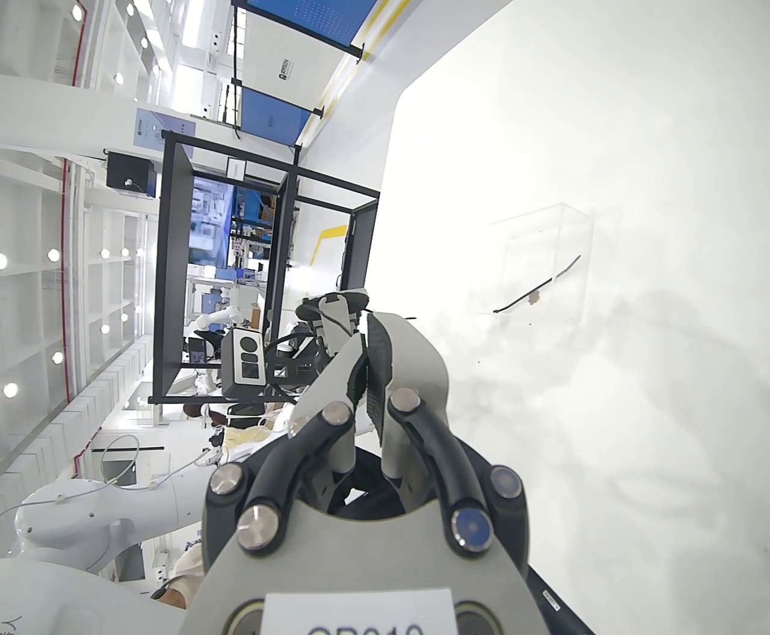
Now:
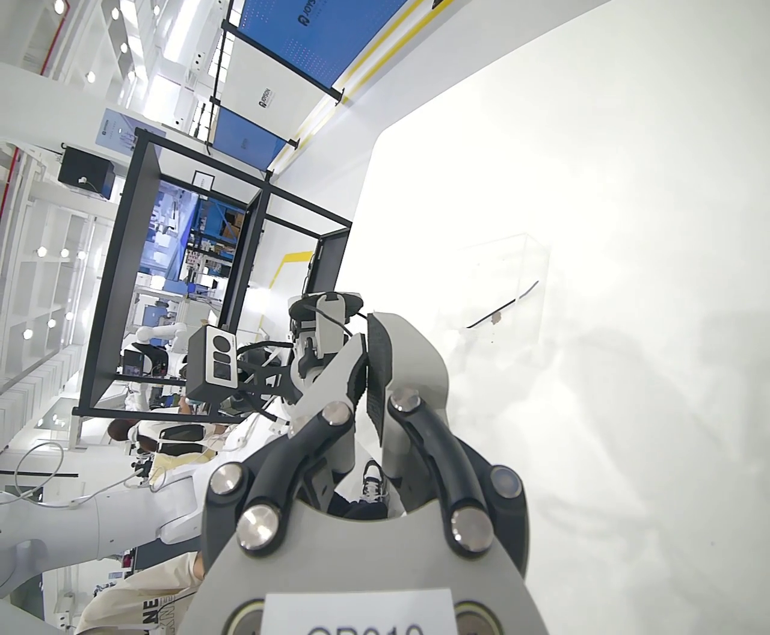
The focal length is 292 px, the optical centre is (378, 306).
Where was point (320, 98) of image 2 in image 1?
[340, 58]
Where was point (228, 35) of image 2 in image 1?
[240, 9]
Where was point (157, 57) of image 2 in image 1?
[177, 46]
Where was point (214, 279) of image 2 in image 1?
[259, 262]
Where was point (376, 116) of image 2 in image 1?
[399, 71]
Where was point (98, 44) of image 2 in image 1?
[120, 44]
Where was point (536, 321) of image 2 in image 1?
[578, 298]
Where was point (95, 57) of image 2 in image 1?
[119, 57]
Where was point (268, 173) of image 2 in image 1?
[297, 148]
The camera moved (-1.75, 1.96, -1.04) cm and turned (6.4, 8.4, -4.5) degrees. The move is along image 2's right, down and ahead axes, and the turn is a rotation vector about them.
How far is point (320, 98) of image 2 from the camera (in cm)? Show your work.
Same point in image 1: (340, 58)
Lens distortion: too large to triangulate
Depth by eye: about 320.3 cm
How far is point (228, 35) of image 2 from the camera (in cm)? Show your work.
Same point in image 1: (240, 9)
Lens distortion: too large to triangulate
Depth by eye: about 268.9 cm
